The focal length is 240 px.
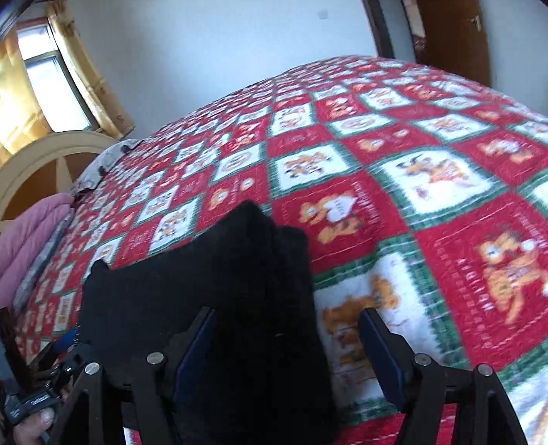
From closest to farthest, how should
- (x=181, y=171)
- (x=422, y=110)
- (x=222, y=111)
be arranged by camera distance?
(x=422, y=110) < (x=181, y=171) < (x=222, y=111)

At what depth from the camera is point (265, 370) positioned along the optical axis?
0.350 ft

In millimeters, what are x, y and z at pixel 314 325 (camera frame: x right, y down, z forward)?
(22, 57, 122)

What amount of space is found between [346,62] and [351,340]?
1.066m

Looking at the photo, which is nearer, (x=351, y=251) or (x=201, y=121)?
(x=351, y=251)

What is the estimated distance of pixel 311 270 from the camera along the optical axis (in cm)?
15.1

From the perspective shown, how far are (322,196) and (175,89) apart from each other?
2452 mm

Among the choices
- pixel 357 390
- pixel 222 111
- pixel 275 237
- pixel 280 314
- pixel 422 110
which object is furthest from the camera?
pixel 222 111

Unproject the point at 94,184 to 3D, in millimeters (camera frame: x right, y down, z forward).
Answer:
(-911, -218, 938)

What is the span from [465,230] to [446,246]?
19mm

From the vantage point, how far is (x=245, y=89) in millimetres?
1235

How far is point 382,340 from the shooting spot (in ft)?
0.245

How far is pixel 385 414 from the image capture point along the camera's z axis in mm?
71

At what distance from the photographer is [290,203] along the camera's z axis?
0.215 metres

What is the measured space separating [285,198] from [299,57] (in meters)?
2.304

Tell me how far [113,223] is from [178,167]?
0.193 meters

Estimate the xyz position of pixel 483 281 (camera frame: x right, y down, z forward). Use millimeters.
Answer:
(109, 27, 84)

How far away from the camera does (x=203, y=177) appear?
38.3cm

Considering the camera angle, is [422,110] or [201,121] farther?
[201,121]

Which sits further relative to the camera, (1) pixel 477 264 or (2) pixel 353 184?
(2) pixel 353 184

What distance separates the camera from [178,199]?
0.364m

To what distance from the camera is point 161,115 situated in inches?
83.73

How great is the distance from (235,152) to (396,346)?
0.389m
